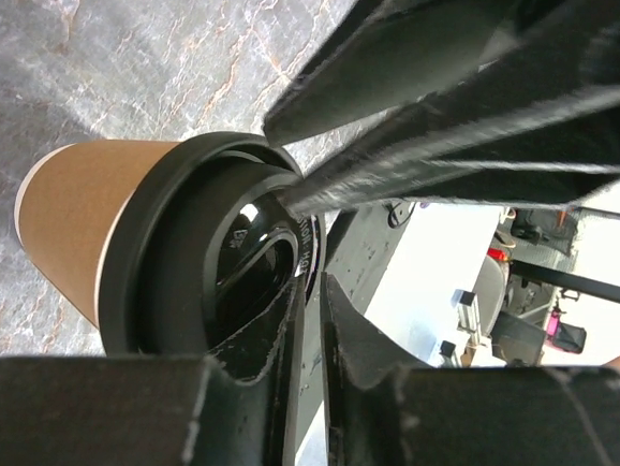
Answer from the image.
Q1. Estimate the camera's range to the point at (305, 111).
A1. approximately 11.5 cm

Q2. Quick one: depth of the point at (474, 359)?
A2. approximately 100.6 cm

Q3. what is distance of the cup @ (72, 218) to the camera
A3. approximately 12.6 cm

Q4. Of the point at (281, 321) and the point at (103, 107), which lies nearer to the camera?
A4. the point at (281, 321)

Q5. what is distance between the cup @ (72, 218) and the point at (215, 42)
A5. approximately 13.9 cm

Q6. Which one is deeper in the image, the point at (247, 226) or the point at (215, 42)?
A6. the point at (215, 42)

